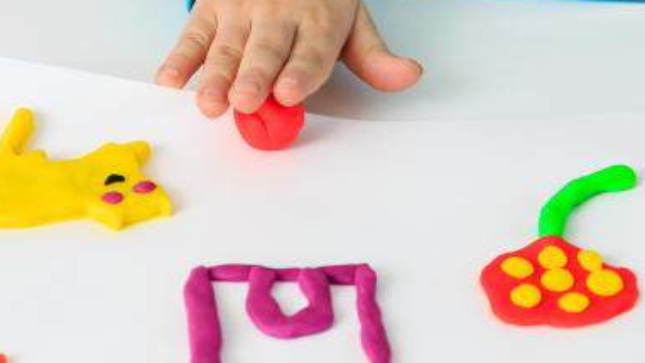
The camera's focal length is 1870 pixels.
(1) With the gripper opened to 0.01 m, will the red playdough ball fit between the fingers? Return a boolean.
Solution: False
(2) How long is the red playdough shape at x=551, y=297 from one end to the other? Tell me briefly.
Solution: I'd put the red playdough shape at x=551, y=297 at 0.046 m.
(3) What's the z-distance of the red playdough ball from the camera? Tell me briefly.
Solution: Estimated at 0.618 m.
